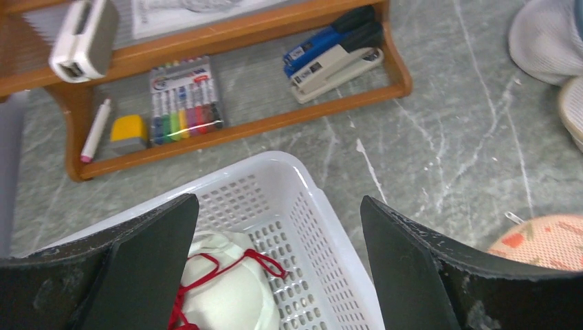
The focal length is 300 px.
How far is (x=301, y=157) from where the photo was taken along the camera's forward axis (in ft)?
1.378

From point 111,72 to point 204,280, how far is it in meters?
0.371

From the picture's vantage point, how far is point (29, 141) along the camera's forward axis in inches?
18.45

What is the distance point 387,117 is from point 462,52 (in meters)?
0.176

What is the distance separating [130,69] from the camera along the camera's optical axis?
18.42 inches

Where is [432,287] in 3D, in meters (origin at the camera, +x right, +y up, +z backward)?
(0.036, -0.031, -0.075)

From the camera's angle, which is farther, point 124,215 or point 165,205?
point 124,215

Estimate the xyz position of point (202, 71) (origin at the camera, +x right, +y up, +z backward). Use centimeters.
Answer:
(-13.6, 14.6, -45.5)

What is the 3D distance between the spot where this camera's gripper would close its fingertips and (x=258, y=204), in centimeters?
21.2

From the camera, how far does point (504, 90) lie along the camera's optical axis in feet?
1.429

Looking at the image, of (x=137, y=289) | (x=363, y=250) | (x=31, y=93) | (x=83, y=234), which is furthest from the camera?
(x=31, y=93)

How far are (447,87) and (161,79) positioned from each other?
1.436 ft

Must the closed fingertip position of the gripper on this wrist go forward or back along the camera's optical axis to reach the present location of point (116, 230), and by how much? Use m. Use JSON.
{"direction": "back", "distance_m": 0.054}

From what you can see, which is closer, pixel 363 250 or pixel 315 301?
pixel 315 301

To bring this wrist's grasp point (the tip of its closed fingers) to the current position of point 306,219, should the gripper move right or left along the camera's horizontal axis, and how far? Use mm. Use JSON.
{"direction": "right", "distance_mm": 23}

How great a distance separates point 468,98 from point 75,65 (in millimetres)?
490

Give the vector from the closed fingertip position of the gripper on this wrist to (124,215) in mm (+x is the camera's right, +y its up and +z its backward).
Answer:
(-159, -31, -143)

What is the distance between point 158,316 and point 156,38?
304 millimetres

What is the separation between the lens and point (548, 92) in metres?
0.428

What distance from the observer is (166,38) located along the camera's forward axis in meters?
0.320

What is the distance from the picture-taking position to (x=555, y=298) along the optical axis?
0.044 m

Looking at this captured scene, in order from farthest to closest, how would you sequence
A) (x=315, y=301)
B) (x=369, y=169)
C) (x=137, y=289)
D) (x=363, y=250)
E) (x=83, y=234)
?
(x=369, y=169), (x=363, y=250), (x=315, y=301), (x=83, y=234), (x=137, y=289)

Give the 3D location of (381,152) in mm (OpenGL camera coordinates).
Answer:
(127, 20, -413)

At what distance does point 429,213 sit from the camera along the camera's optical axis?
0.375 metres

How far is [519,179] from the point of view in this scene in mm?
382

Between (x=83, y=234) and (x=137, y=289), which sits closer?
(x=137, y=289)

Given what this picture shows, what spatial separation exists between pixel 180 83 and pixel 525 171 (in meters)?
0.499
